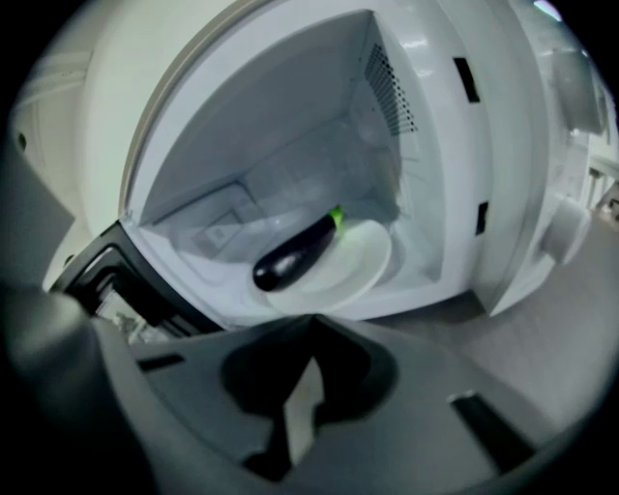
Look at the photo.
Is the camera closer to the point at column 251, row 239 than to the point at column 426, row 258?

Nope

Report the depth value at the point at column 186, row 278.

Roughly 165mm

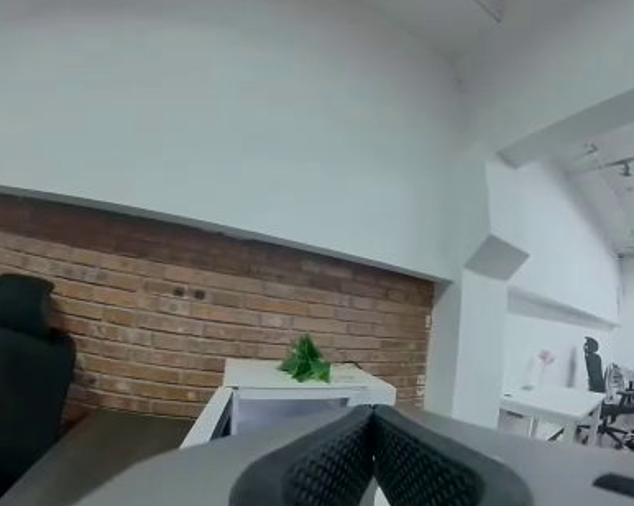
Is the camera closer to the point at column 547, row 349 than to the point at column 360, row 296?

Nope

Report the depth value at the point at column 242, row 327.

Roughly 863mm

